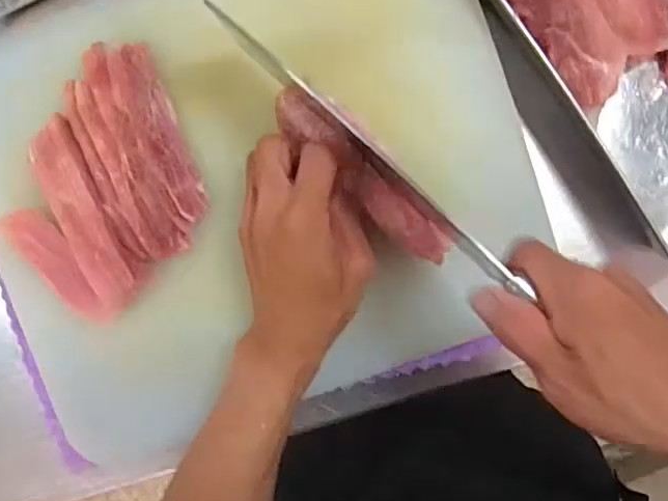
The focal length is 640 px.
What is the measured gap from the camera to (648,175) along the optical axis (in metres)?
0.466

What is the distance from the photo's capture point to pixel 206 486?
0.358 m

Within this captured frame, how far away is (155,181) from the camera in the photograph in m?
0.417

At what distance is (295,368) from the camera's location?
383mm

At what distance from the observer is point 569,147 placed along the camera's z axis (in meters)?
0.475

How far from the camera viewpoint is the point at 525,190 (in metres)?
0.437

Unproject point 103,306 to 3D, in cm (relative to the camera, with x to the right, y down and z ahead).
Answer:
(-16.2, 3.4, 42.6)

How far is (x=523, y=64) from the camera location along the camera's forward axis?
0.471 metres

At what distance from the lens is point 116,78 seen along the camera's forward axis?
1.339 feet

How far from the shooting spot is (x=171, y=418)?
0.452 metres

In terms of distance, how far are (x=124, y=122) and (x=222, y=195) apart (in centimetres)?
8.7

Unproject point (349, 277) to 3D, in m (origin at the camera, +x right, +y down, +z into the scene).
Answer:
(0.009, 0.016, 0.382)

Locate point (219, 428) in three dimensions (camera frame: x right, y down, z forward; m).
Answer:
(-0.071, 0.107, 0.375)
